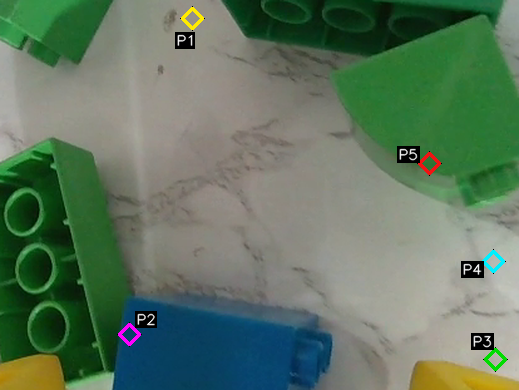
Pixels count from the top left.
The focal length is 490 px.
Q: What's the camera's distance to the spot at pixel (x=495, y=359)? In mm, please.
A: 114
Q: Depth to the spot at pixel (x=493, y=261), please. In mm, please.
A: 118
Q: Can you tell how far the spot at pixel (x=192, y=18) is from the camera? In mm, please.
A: 149
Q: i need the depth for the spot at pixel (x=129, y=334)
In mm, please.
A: 106
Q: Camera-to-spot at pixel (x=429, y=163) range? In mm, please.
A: 96
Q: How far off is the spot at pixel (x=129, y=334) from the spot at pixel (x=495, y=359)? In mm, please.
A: 83
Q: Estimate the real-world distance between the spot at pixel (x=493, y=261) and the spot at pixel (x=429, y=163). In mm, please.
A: 38
